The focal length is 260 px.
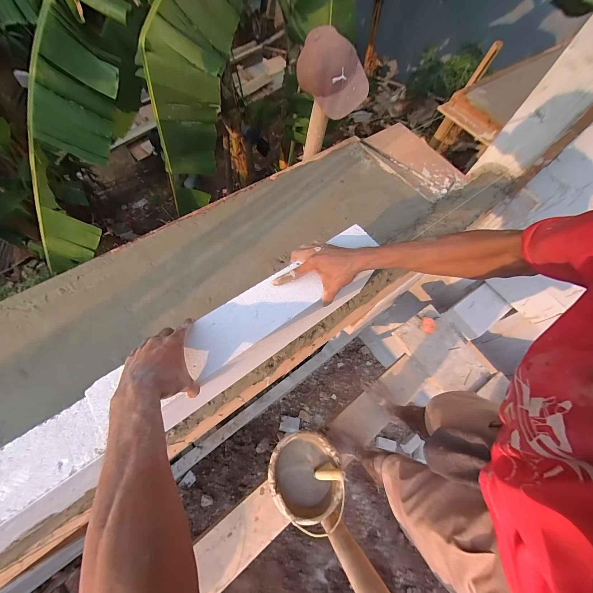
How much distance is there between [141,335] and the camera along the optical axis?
2.335 ft

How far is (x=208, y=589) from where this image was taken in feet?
3.14

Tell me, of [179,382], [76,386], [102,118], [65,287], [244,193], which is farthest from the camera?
[102,118]

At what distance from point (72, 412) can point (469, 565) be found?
0.69 m

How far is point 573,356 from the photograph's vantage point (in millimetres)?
222

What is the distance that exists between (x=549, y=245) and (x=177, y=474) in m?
2.88

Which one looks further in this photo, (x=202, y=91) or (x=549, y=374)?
(x=202, y=91)

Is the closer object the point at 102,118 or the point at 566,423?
the point at 566,423

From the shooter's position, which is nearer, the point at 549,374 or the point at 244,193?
the point at 549,374

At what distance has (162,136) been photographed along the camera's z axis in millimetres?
1388

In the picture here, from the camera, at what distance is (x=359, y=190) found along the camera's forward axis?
1038 mm

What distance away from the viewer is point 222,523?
3.403 feet

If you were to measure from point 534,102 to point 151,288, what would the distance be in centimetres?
145.8

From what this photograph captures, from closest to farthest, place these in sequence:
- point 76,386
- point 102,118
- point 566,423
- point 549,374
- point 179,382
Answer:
point 566,423 < point 549,374 < point 179,382 < point 76,386 < point 102,118

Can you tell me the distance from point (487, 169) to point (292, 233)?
0.99 meters

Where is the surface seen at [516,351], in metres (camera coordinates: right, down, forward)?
(1.412, 0.356, 1.700)

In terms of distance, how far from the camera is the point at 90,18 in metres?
1.24

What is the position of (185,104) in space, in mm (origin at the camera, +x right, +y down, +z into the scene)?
(-529, -917, 1263)

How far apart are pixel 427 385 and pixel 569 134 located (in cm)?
116.8

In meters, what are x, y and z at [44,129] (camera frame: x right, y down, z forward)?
(-1.077, -0.715, 1.131)

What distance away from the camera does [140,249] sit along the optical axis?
825mm

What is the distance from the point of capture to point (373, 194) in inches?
40.47

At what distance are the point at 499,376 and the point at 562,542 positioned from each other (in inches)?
56.46
